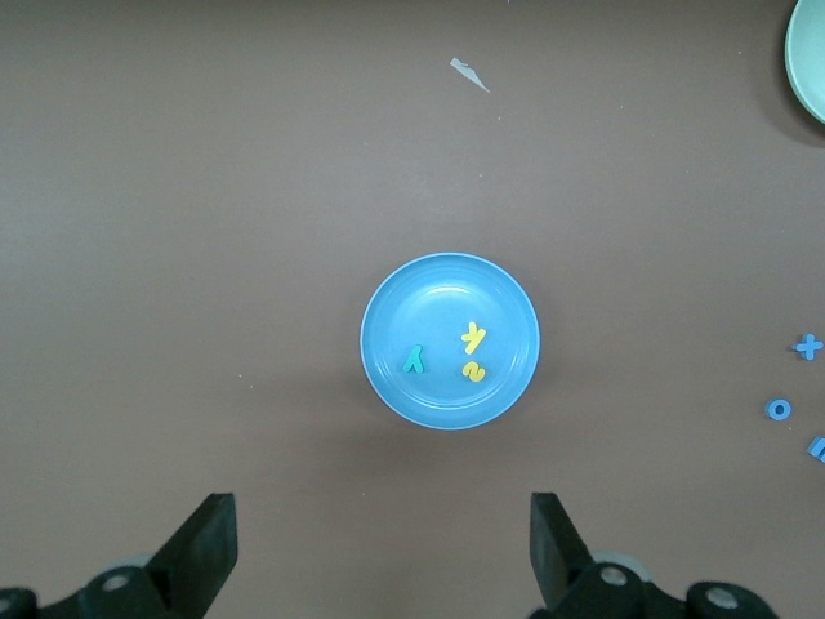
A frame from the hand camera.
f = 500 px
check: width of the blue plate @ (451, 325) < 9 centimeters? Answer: no
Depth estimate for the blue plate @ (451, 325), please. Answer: Roughly 56.6 centimeters from the viewpoint.
